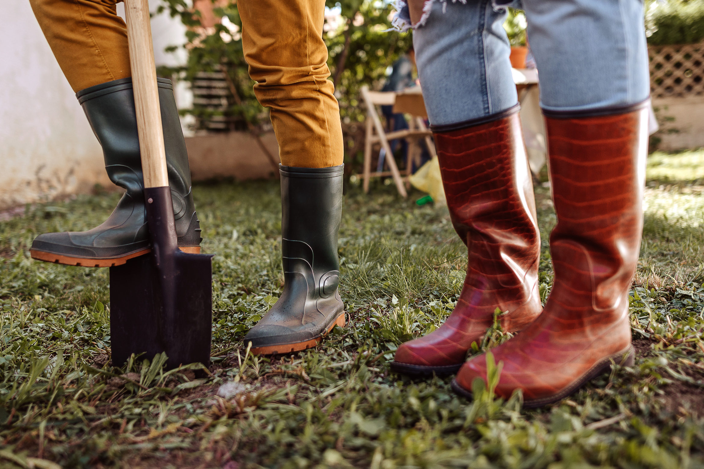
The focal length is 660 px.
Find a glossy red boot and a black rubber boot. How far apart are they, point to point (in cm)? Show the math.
Glossy red boot: pixel (581, 262), depth ≈ 81.6 cm
Black rubber boot: pixel (305, 263), depth ≈ 112.3 cm
Offset in the image plane ≈ 35.9 cm
Depth offset = 112.3 − 81.6 = 30.7 cm
Straight-line distance = √(offset in the image plane² + depth offset²) = √(35.9² + 30.7²) = 47.2 cm
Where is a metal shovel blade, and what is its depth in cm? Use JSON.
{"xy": [161, 296], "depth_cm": 98.6}
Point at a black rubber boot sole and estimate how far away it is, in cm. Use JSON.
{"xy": [570, 386], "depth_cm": 81.5}
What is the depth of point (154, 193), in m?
1.015
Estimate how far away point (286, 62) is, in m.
1.084
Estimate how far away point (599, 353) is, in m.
0.836
